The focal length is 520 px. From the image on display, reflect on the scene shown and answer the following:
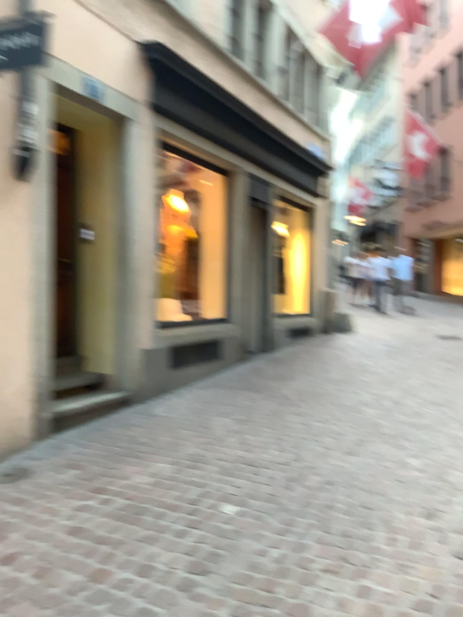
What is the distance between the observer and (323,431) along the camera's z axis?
12.7 ft

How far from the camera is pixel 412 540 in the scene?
234 cm

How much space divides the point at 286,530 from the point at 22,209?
9.49ft

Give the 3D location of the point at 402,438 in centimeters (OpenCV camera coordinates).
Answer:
(122, 97, 366)

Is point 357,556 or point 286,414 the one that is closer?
point 357,556

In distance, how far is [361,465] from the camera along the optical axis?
3.21 meters

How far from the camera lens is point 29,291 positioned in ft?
12.9

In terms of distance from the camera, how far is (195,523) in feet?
8.44

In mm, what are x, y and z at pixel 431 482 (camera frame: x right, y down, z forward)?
(1141, 1023, 2939)

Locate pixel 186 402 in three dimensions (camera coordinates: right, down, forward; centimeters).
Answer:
(-42, 94, 482)

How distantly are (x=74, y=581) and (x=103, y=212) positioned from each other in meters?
3.46

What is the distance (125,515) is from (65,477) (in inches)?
27.7

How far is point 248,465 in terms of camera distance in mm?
3281

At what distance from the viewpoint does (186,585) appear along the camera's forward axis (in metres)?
2.08

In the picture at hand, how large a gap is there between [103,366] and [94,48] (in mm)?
2890

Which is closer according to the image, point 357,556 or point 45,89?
point 357,556

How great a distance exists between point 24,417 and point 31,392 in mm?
185

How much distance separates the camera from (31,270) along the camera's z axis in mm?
3975

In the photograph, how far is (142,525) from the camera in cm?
256

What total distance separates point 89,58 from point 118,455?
3.38m
